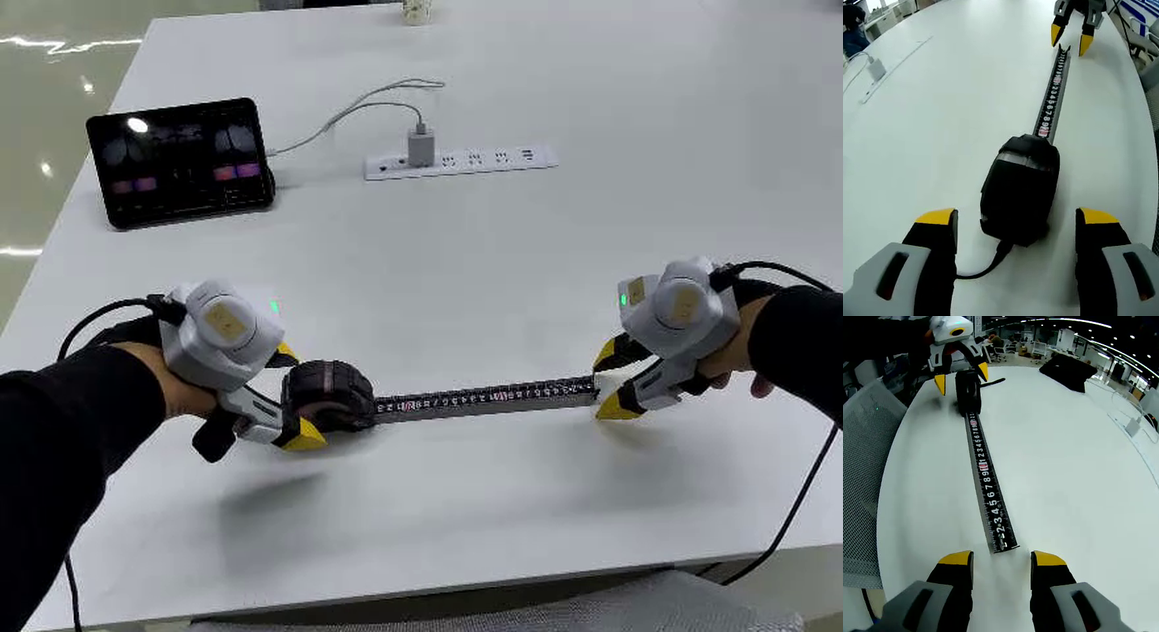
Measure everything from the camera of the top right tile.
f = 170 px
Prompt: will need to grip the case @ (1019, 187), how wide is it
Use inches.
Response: 1.6 inches

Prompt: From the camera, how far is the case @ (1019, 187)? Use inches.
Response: 3.5 inches

